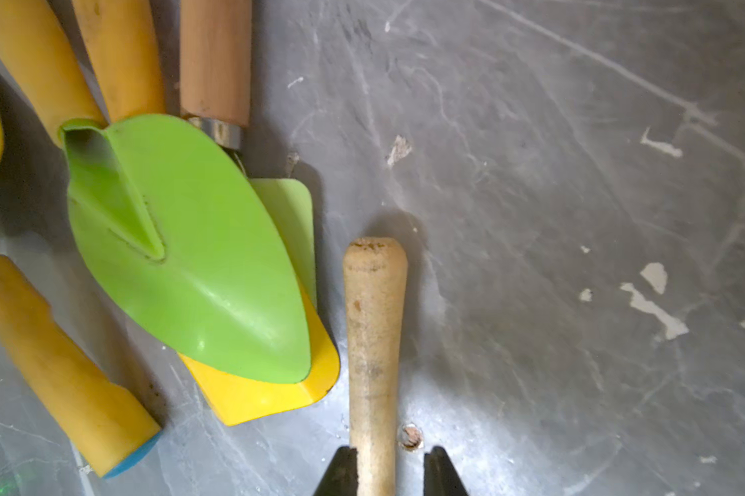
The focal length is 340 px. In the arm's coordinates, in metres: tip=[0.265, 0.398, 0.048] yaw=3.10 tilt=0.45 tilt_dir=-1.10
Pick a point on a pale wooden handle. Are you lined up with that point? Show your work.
Pale wooden handle: pixel (375, 259)
Where the gripper would land: (408, 402)
Error right in the image ≈ -0.008 m
Error up in the image ≈ 0.054 m
Image right, in the arm's axes = (cos(yaw), sin(yaw)) = (cos(3.10), sin(3.10)) = (-0.999, 0.042)
Image up, in the arm's axes = (-sin(yaw), cos(yaw)) = (-0.042, -0.999)
Move = error right × image right + error up × image up = -0.008 × (-0.999, 0.042) + 0.054 × (-0.042, -0.999) = (0.006, -0.054) m
Target = tip + move = (0.265, 0.398) + (0.006, -0.054) = (0.271, 0.344) m
Distance to move = √(0.006² + (-0.054)²) = 0.054 m
Lined up (within 0.02 m)? 0.054 ≥ 0.02, so no
